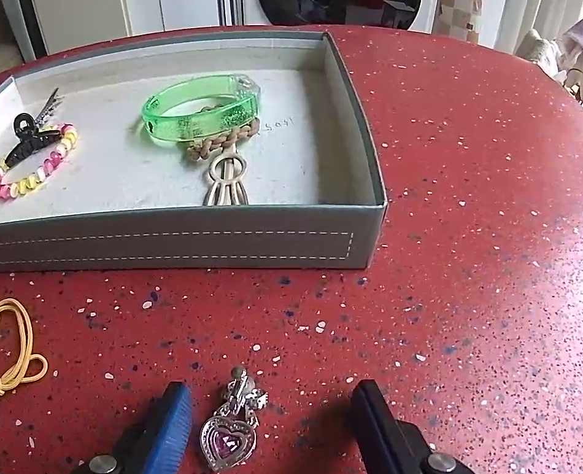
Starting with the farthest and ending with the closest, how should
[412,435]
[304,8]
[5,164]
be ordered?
[304,8], [5,164], [412,435]

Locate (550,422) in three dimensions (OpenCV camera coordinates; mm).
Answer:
(108, 69, 113)

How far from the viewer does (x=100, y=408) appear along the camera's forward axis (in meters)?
0.115

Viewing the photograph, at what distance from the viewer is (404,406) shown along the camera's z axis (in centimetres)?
12.0

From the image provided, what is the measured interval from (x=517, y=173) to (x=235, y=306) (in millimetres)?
204

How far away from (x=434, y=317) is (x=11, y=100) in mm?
380

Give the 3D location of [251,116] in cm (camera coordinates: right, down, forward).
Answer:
(-2.2, -7.0, 21.1)

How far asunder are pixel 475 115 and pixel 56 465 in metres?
0.340

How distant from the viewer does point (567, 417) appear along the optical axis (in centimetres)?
11.4

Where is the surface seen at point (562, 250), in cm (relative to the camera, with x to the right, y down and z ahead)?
(15.5, 0.1, 17.6)

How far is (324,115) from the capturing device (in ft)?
0.782

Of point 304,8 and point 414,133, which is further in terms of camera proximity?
point 304,8

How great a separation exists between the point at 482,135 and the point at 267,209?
0.202 meters

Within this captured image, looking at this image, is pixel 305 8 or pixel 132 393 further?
pixel 305 8

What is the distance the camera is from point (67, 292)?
14.8 cm

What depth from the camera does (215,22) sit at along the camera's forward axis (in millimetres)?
1091

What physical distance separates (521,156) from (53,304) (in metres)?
0.303

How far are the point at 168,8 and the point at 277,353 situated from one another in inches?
50.39

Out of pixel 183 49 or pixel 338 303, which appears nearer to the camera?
pixel 338 303

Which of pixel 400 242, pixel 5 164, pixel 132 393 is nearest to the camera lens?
pixel 132 393

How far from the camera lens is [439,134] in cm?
24.2

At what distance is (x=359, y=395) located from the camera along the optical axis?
10.4 cm

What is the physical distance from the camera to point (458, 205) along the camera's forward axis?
193 millimetres
